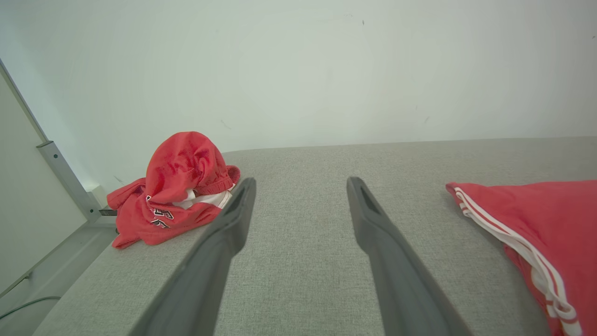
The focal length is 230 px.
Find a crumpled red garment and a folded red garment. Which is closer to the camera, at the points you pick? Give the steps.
Crumpled red garment: pixel (179, 187), depth ≈ 27.4 cm
Folded red garment: pixel (536, 220), depth ≈ 22.7 cm
Depths: 22.7 < 27.4
Closer to the camera: folded red garment
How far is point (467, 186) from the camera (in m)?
0.284
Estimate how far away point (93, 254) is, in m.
0.797
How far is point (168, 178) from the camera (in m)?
0.304
